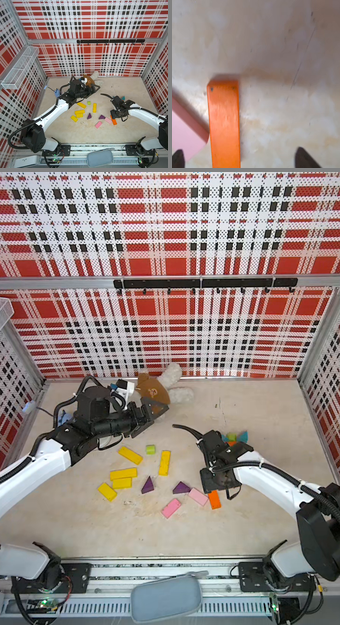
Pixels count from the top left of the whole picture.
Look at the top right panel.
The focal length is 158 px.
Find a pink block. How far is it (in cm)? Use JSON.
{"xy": [175, 127], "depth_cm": 15.2}
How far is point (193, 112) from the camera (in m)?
0.163
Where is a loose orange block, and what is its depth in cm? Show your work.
Location: (224, 127)
Edges: (209, 126), (239, 126)
Span in pixels = 239 - 209 = 30 px
Real span: about 2.9 cm
Depth = focal length * real span / span in pixels = 158 * 2.9 / 30 = 15.3 cm
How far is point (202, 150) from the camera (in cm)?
17.2
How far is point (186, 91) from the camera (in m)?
0.159
